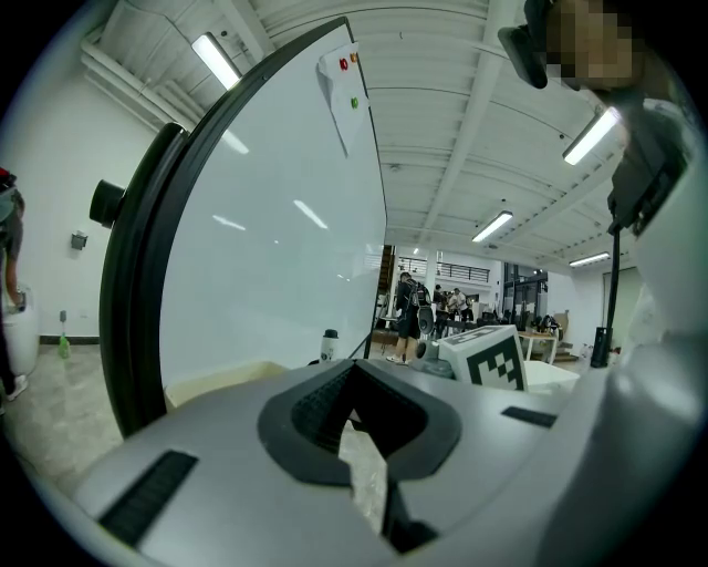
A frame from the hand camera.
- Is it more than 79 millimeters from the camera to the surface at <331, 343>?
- yes
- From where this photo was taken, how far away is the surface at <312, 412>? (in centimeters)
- 6.5 centimeters
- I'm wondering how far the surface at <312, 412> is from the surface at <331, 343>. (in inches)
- 3.4 inches
